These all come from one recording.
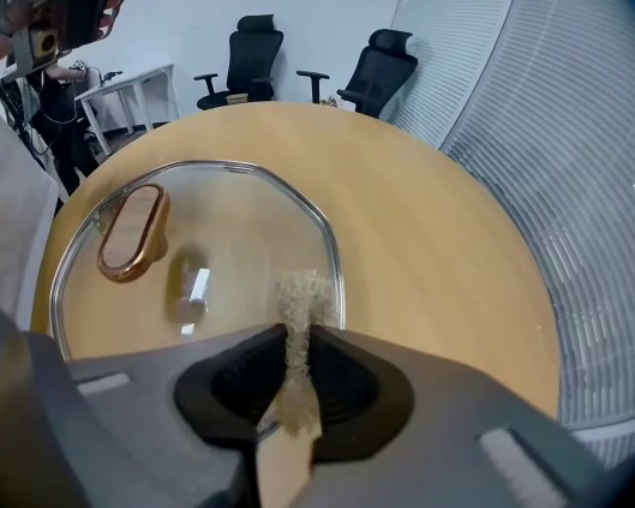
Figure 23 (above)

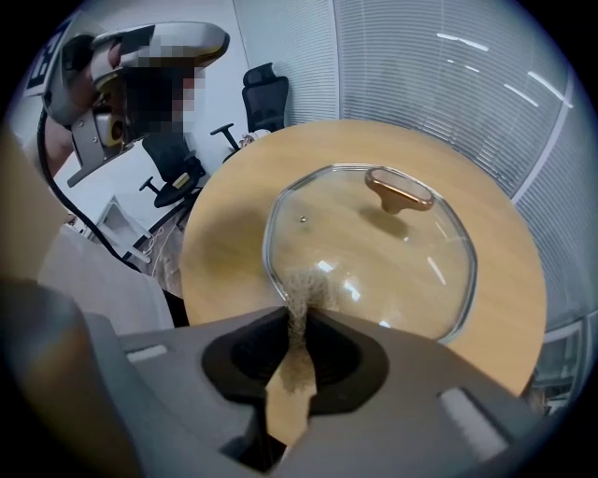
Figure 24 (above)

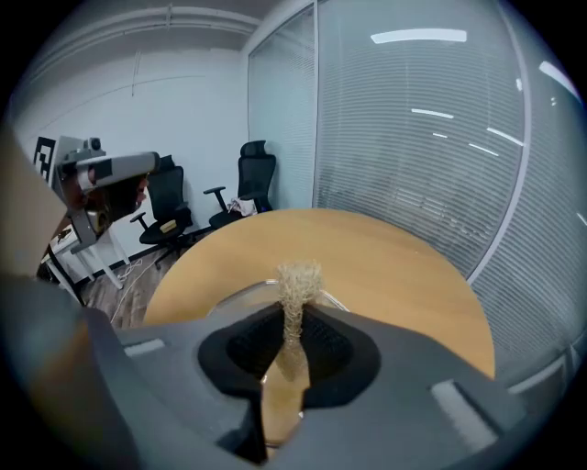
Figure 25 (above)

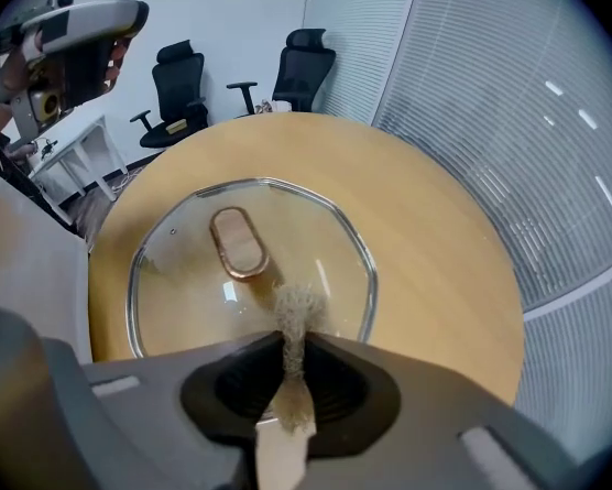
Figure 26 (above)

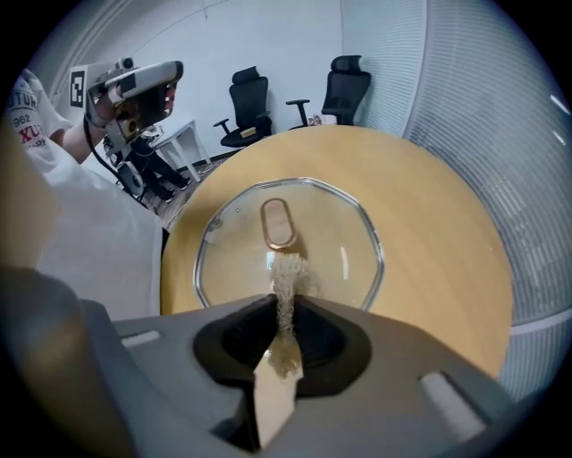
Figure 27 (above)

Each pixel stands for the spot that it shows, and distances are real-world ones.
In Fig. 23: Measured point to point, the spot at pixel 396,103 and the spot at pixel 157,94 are 233.3 centimetres apart.
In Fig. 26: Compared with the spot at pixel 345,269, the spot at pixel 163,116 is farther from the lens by 80.0 centimetres.
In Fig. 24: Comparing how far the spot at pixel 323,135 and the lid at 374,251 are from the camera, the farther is the spot at pixel 323,135.
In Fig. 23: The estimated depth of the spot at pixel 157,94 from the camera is 104.8 centimetres.
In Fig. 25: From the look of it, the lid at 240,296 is 28.1 centimetres from the camera.
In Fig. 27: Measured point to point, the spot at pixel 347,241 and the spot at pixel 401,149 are 48.0 centimetres apart.
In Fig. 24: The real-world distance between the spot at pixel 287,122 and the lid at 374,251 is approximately 159.2 centimetres.
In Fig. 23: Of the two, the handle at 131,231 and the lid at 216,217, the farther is the lid.
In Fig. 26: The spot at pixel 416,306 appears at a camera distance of 19.8 centimetres.
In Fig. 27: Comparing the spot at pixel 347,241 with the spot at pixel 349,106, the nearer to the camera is the spot at pixel 347,241.
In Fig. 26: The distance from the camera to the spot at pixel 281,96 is 73.0 centimetres.
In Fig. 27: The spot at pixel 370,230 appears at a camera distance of 21.2 centimetres.
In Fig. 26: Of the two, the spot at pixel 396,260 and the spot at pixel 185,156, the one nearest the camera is the spot at pixel 396,260.
